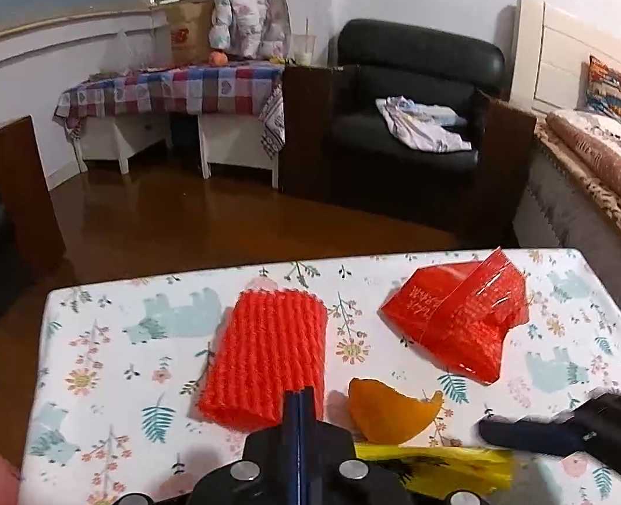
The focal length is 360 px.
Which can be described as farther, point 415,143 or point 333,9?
point 333,9

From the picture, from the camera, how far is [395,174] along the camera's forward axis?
1.239 meters

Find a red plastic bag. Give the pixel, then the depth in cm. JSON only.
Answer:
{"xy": [465, 319], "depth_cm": 19.9}

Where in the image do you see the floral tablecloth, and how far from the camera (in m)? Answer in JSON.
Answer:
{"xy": [109, 378], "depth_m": 0.181}

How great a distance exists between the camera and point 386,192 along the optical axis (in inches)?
50.79

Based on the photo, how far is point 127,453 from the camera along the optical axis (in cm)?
14.6

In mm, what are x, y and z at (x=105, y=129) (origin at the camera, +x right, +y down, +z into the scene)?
(-1045, -679, 1577)

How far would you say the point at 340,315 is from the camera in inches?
9.50

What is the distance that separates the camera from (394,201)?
130.2 centimetres

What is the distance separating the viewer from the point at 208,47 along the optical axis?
1.491 metres

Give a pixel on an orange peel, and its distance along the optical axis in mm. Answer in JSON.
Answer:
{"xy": [389, 410], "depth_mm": 158}

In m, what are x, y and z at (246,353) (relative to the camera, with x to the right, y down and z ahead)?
(-0.035, 0.054, 0.185)

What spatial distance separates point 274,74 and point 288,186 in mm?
457

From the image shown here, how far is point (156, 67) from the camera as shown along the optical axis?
1508mm

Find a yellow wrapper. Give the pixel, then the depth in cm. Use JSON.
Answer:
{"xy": [447, 468], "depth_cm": 13.1}

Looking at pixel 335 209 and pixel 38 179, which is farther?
pixel 335 209

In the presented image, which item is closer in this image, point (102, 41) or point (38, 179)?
point (38, 179)

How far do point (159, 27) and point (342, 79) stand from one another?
1589 millimetres

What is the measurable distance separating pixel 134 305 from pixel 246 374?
106 millimetres

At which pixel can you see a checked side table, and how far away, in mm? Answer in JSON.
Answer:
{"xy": [179, 92], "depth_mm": 1348}

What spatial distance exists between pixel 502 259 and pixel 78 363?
0.948ft

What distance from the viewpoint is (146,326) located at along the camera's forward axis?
21.5cm

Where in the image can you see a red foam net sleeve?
(267, 360)
